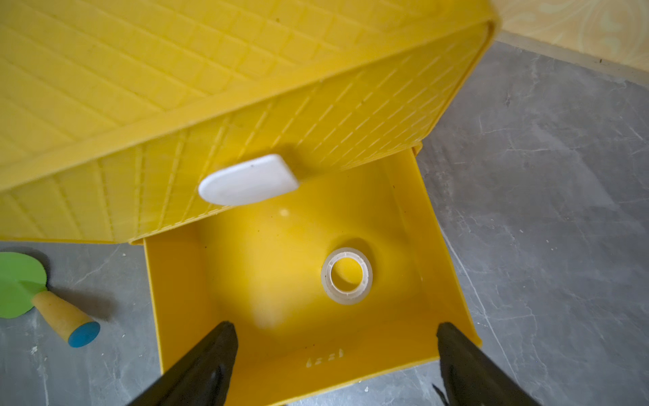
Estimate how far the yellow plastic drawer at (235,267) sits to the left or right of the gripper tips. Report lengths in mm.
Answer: Maybe 84 mm left.
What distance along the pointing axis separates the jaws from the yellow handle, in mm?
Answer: 99 mm along the approach axis.
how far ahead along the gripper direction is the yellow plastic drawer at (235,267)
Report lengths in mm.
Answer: Something like 90 mm.
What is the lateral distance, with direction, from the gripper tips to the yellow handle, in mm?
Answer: Estimate: 277 mm left.
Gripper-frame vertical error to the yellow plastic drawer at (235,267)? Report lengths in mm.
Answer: Shift 45 mm down.
